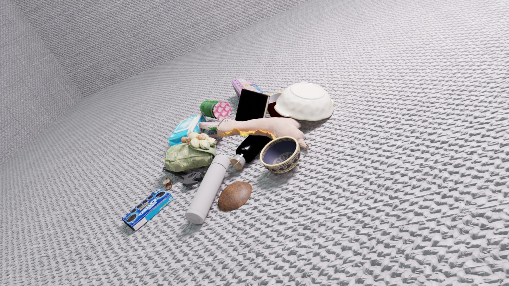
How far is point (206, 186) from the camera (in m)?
1.004
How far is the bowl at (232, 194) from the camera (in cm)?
100.3
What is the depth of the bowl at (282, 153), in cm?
100.4
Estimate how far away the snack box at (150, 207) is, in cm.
113.2
